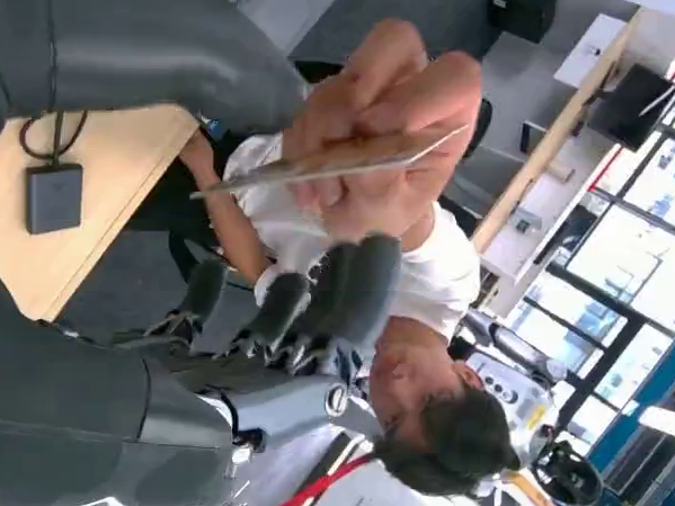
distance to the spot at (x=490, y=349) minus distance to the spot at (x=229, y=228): 1.2 m
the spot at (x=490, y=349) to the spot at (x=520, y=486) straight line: 0.5 m
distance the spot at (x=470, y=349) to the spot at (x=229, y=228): 1.4 m
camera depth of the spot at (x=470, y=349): 2.0 m
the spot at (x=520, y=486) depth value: 1.8 m
